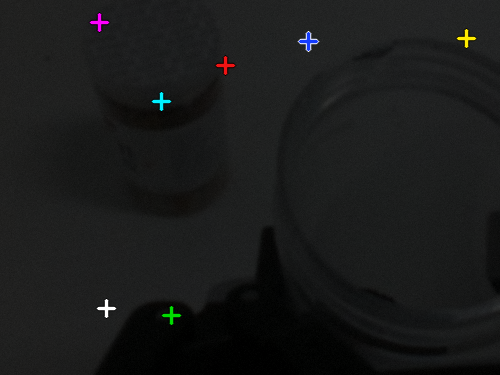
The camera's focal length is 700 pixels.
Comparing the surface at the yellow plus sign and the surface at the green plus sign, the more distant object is the surface at the yellow plus sign.
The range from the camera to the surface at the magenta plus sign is 13 inches.
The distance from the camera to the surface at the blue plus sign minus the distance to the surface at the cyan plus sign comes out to 6 inches.
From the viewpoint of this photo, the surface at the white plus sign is 15 inches away.
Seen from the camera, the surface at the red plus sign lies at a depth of 19 inches.
